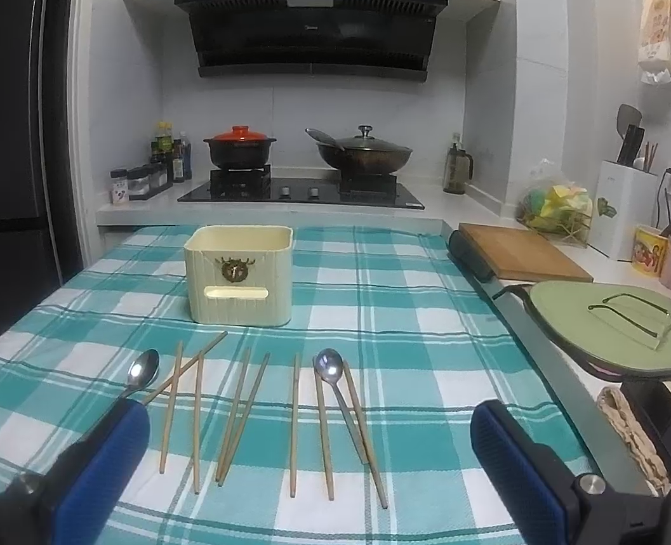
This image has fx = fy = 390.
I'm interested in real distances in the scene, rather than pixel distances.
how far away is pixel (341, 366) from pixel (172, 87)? About 146.4 cm apart.
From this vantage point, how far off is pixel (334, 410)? Looks like 42.9 cm.
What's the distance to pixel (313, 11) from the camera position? 114.7 cm from the camera.
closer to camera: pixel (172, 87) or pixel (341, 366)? Pixel (341, 366) is the nearer one.
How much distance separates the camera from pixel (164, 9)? About 113.9 cm from the camera.
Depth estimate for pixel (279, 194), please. I'd say 122.0 cm.
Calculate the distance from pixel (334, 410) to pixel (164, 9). roughly 151.5 cm
